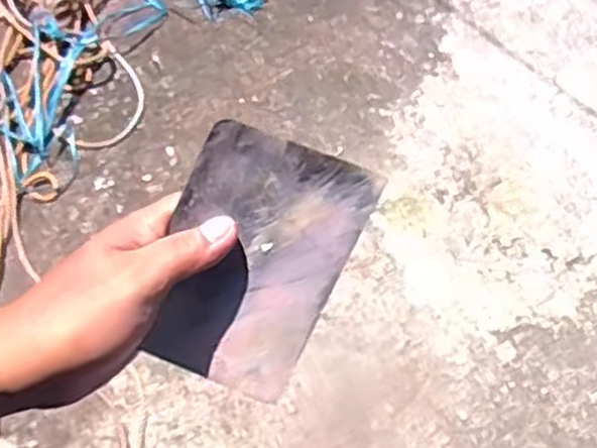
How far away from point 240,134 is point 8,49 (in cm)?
150.7

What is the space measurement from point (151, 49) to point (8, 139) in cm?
37.8

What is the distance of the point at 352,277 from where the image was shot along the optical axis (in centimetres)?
149.6

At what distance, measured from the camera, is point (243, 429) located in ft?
4.592

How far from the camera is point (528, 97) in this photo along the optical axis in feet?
5.440

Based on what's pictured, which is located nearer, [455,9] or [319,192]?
[319,192]

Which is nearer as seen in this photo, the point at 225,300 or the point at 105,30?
the point at 225,300

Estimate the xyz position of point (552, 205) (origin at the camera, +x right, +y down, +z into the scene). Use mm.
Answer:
(532, -39, 1560)

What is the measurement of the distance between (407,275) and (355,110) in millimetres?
394

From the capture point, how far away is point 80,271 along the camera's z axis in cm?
35.2

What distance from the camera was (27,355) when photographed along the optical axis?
1.113 ft

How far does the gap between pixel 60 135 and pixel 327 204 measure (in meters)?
1.337

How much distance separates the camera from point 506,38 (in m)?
1.718

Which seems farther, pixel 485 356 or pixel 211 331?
pixel 485 356

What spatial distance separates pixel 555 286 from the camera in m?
1.509

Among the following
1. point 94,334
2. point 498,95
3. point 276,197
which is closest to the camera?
point 94,334

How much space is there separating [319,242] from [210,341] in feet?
0.258

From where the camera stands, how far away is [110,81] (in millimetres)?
1675

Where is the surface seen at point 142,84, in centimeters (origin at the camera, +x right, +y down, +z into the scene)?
(-35.0, -31.4, 168.4)

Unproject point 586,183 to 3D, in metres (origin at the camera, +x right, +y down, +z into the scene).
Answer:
(0.609, -0.086, 1.572)

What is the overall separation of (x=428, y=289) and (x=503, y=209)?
0.796 feet

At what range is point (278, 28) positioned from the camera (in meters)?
1.739

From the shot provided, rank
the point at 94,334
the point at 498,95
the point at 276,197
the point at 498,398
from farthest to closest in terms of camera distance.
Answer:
the point at 498,95
the point at 498,398
the point at 276,197
the point at 94,334
